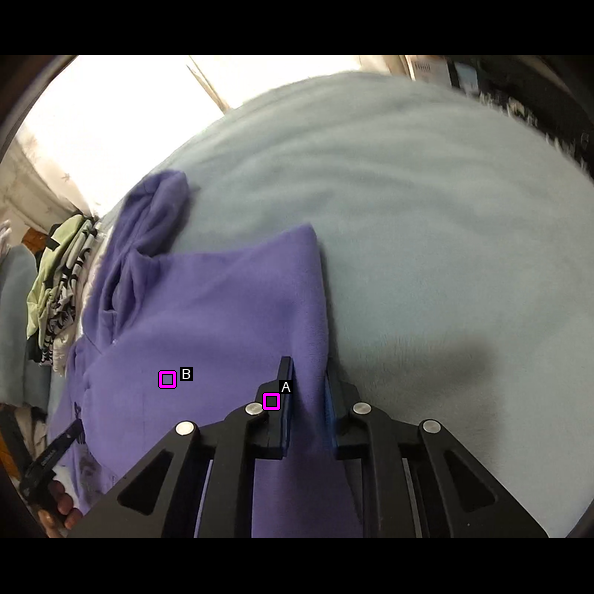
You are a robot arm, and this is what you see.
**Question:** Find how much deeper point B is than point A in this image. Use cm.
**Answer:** 5.6

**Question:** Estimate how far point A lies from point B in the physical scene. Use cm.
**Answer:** 10.6

